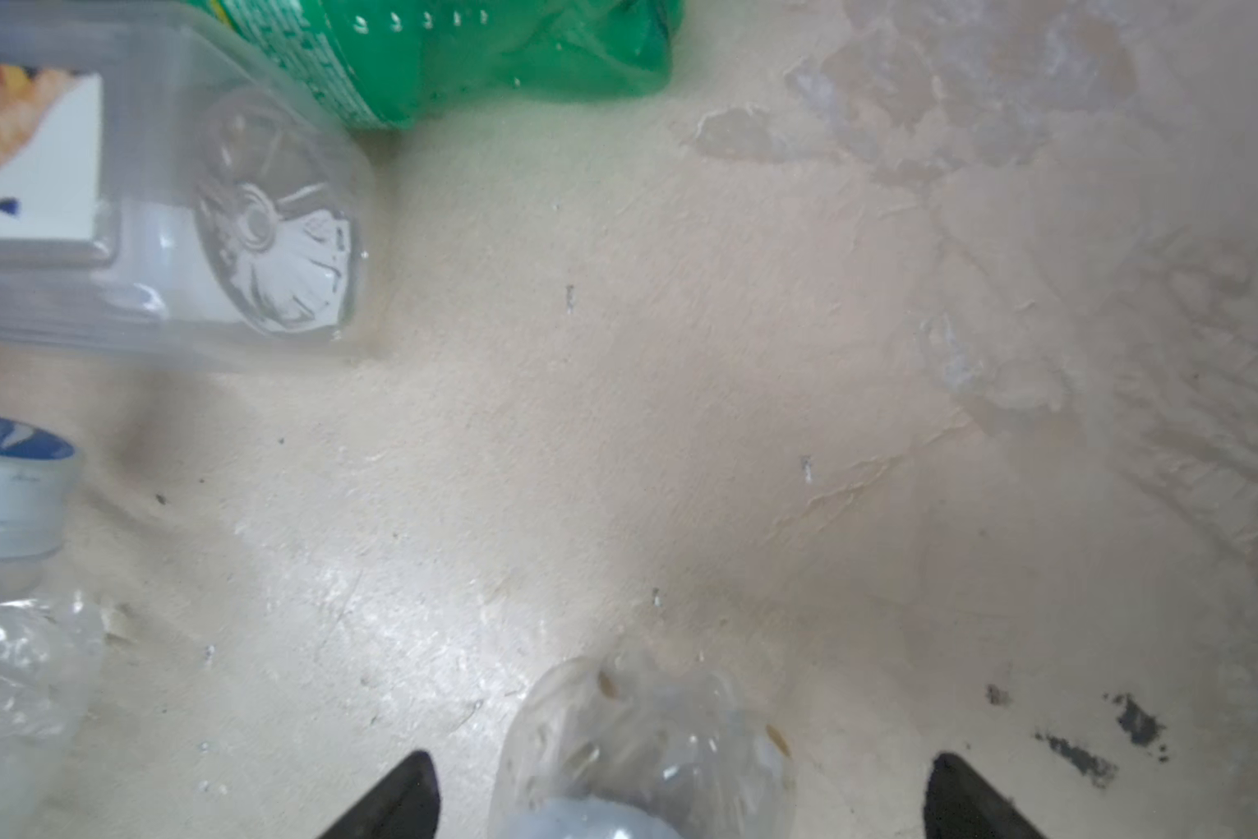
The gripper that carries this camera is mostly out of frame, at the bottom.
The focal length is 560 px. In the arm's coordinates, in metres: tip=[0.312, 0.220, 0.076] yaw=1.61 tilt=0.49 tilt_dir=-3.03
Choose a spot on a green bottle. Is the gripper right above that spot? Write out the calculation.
Green bottle: at (389, 59)
Going straight down, the gripper lands at: (685, 686)
Error right in the image ≈ -0.063 m
Error up in the image ≈ 0.138 m
Image right, in the arm's axes = (cos(yaw), sin(yaw)) = (cos(1.61), sin(1.61)) = (-0.039, 0.999)
Image up, in the arm's axes = (-sin(yaw), cos(yaw)) = (-0.999, -0.039)
Move = error right × image right + error up × image up = -0.063 × (-0.039, 0.999) + 0.138 × (-0.999, -0.039) = (-0.135, -0.068) m
Target = tip + move = (0.312, 0.220) + (-0.135, -0.068) = (0.177, 0.152) m
Distance to move = √((-0.135)² + (-0.068)²) = 0.151 m
Lined up (within 0.02 m)? 0.151 ≥ 0.02, so no
